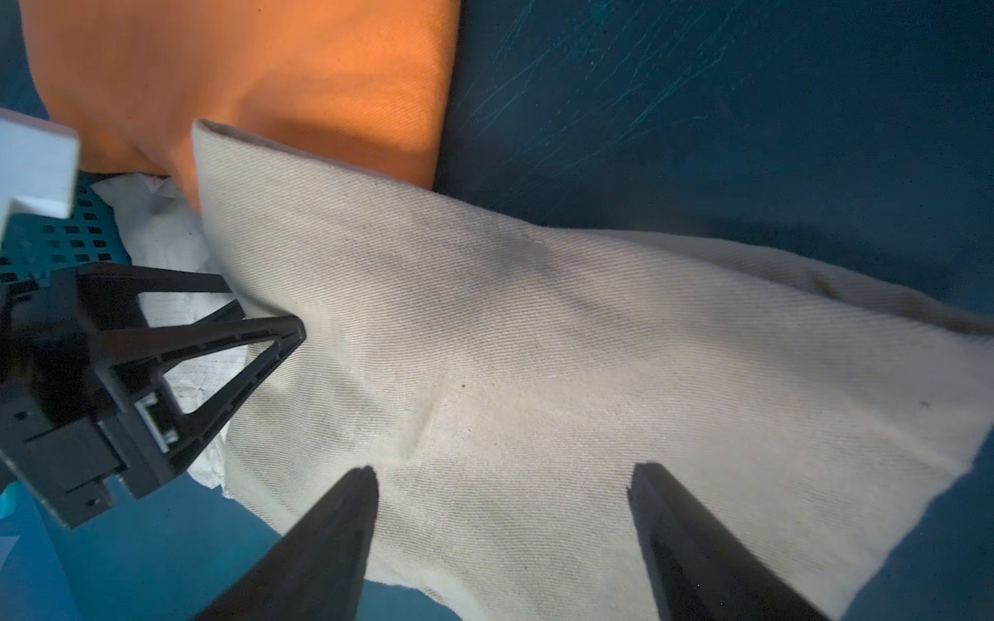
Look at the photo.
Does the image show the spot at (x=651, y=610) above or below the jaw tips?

The spot at (x=651, y=610) appears below the jaw tips in the image.

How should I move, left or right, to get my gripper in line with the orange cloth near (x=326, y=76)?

To bring the tool in line with the orange cloth near (x=326, y=76), nudge it left.

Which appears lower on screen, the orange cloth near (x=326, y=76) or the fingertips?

In the frame, the fingertips appear lower than the orange cloth near (x=326, y=76).

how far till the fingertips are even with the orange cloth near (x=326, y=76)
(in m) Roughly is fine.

The approach depth from the fingertips to the orange cloth near (x=326, y=76) is about 0.14 meters.

